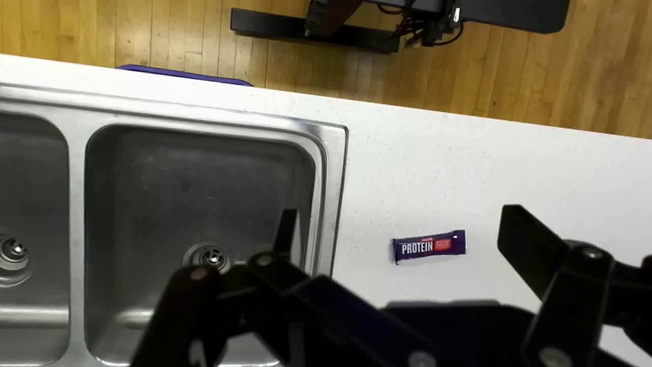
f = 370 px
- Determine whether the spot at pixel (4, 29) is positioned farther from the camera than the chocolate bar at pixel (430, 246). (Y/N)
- Y.
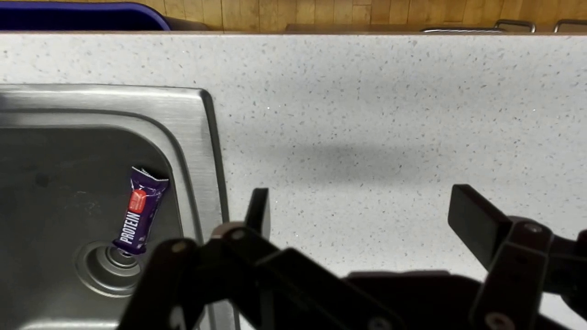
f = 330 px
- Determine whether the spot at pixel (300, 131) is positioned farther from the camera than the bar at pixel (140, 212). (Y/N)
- N.
